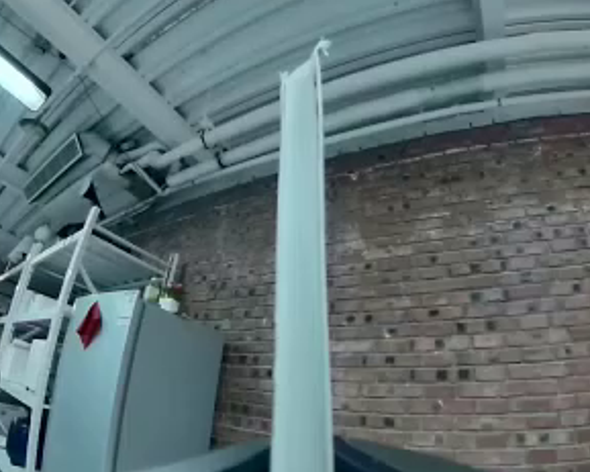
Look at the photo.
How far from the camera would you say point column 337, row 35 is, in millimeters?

That's 1547 millimeters.

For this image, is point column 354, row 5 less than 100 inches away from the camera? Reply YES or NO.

YES.

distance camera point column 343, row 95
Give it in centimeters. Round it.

141 centimeters or so.

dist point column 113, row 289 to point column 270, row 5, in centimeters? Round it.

Estimated: 198 centimeters.

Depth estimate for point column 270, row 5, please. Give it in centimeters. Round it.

Around 144 centimeters.

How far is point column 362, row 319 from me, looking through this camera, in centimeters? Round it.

Around 124 centimeters.

